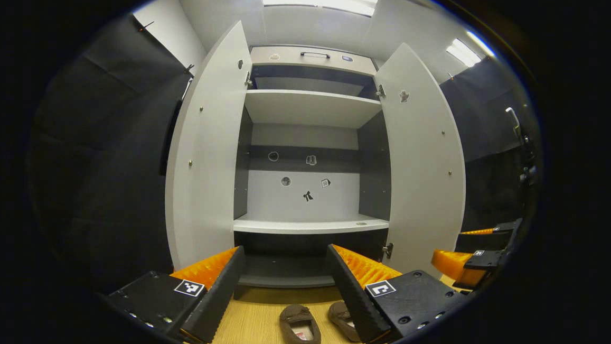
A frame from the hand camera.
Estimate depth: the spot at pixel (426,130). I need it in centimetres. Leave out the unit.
30.7
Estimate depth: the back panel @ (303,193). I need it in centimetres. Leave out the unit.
73.7
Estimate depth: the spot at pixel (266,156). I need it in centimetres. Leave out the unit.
72.0
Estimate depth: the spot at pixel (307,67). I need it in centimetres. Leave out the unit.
52.2
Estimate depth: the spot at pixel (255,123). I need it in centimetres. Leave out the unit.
71.5
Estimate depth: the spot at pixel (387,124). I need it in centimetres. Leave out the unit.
48.7
